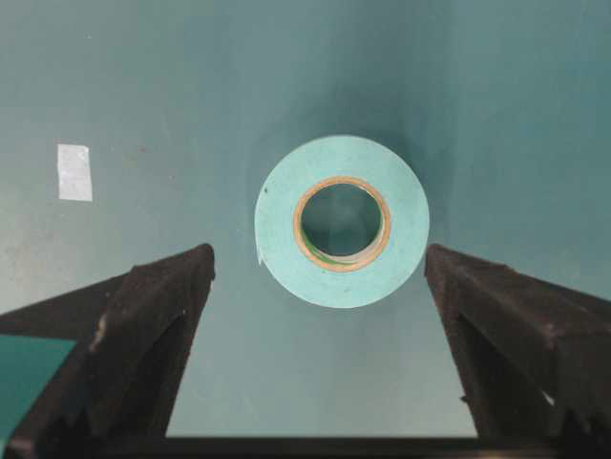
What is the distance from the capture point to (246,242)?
0.203 meters

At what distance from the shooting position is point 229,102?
194 millimetres

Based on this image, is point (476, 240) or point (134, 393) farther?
point (476, 240)

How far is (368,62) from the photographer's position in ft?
0.622

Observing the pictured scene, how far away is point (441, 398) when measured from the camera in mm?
212

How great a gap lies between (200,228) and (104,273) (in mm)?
37

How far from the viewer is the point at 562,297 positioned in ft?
0.355

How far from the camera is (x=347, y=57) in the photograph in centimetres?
19.0

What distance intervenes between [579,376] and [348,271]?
4.23 inches

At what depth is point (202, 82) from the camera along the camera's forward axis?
193 millimetres

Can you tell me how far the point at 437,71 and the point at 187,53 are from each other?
0.253 ft

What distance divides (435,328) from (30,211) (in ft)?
0.459

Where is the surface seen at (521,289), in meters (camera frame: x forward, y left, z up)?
(0.114, -0.040, -0.009)

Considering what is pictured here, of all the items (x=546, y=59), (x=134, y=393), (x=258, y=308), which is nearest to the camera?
(x=134, y=393)

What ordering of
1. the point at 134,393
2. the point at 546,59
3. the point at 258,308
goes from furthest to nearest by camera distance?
the point at 258,308 → the point at 546,59 → the point at 134,393

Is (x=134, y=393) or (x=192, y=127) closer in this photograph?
(x=134, y=393)

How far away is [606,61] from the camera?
0.186m

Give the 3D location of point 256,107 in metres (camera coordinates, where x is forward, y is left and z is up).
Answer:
(0.194, 0.014, 0.041)

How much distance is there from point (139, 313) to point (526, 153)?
0.442 feet

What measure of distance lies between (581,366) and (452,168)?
116 millimetres

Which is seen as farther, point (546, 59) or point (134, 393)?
point (546, 59)

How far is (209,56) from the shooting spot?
0.192 m

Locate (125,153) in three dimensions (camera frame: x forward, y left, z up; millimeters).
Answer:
(199, 57, 27)
